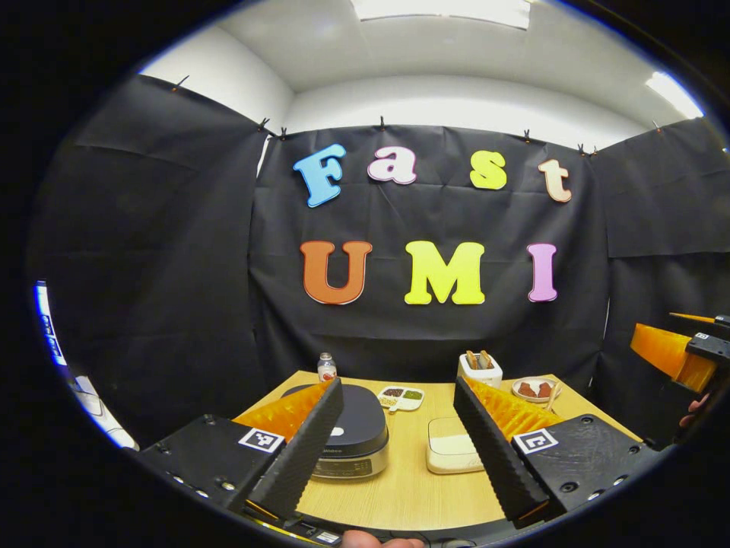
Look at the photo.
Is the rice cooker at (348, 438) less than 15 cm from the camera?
No.
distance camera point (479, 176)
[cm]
87.8 cm.
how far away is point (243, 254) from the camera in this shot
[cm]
97.6 cm.
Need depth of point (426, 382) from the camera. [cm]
92.3 cm.
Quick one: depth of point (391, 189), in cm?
96.0 cm.
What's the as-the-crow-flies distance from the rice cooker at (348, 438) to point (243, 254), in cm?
92.1 cm.
